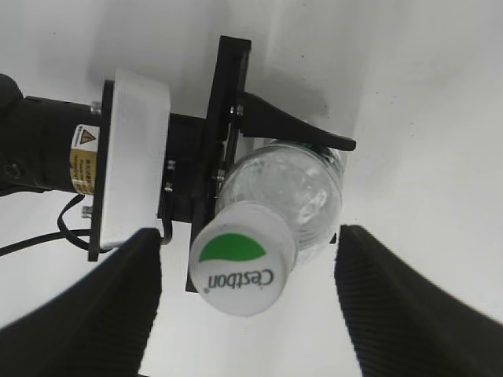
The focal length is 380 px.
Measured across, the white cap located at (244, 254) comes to 3.3 cm.
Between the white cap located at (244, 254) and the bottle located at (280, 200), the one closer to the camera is the white cap.
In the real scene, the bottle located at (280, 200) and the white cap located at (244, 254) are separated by 5.6 cm, point to point.
